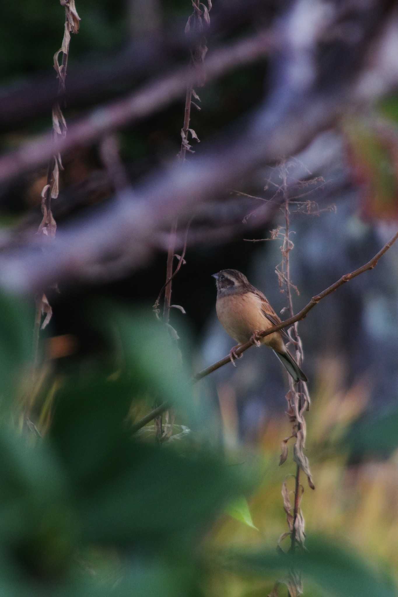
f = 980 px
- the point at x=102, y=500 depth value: 596 mm.
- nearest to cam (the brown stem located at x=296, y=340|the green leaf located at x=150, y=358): The green leaf.
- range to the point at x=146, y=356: 597 mm.
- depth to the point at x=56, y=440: 599 mm.
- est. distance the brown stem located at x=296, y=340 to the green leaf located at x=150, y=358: 462 mm.
